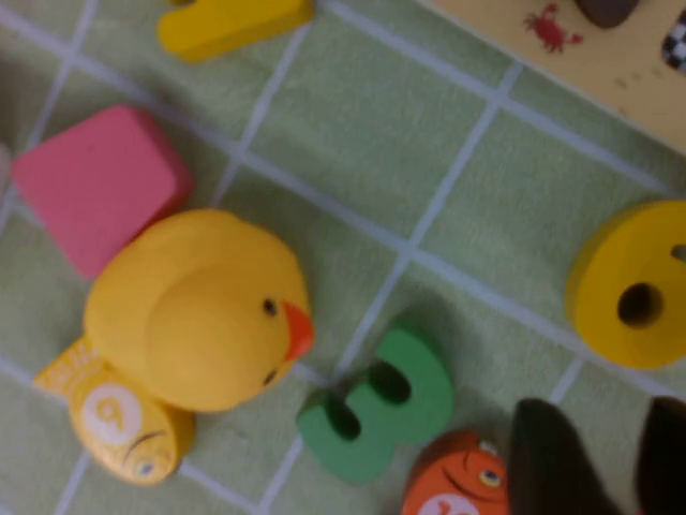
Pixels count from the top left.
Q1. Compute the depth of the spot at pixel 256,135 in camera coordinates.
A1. About 19.1 cm.

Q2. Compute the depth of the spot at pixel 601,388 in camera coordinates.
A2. About 18.9 cm.

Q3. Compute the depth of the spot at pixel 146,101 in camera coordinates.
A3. About 19.4 cm.

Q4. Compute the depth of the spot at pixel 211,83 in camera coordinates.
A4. About 19.0 cm.

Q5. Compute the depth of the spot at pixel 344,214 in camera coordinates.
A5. About 19.0 cm.

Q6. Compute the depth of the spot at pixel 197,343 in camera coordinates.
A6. About 15.9 cm.

